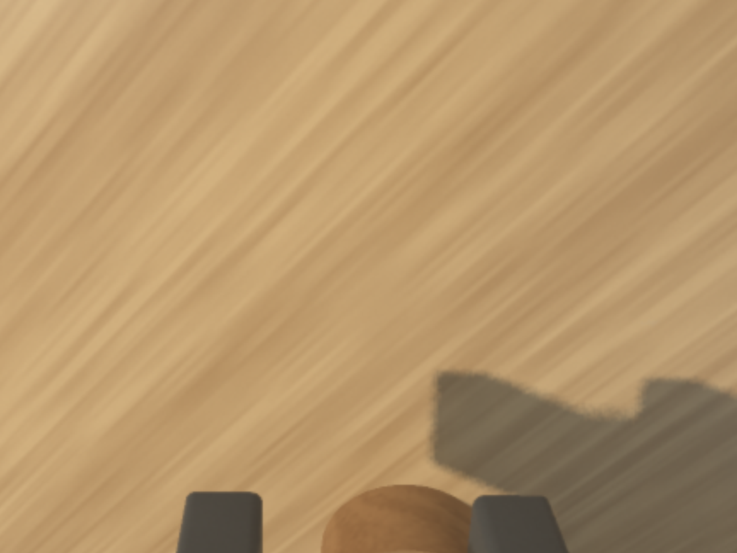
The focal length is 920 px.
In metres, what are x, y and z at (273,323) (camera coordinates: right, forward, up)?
(-0.019, 0.186, -0.010)

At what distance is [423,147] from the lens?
170 millimetres

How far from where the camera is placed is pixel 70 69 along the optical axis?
0.164m

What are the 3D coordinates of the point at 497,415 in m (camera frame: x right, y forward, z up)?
(0.027, 0.195, -0.029)

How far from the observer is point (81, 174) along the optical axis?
6.81 inches

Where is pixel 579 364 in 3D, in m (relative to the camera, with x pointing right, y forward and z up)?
(0.042, 0.190, -0.018)

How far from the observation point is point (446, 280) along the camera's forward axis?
0.597 ft

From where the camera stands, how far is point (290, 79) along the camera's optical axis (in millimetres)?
165

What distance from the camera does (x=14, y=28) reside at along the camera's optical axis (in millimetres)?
161

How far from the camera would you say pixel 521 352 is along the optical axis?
0.619ft

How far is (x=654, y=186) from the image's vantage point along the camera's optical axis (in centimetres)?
17.3

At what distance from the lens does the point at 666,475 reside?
20.2 centimetres
